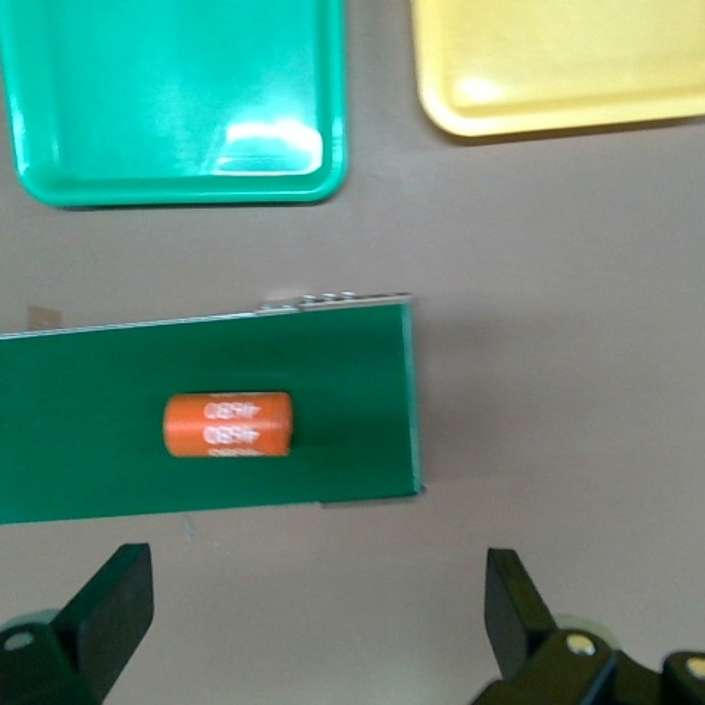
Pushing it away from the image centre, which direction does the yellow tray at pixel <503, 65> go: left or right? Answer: right
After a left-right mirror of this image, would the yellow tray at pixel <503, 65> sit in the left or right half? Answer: left
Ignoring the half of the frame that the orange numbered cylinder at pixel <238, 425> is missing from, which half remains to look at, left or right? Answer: left
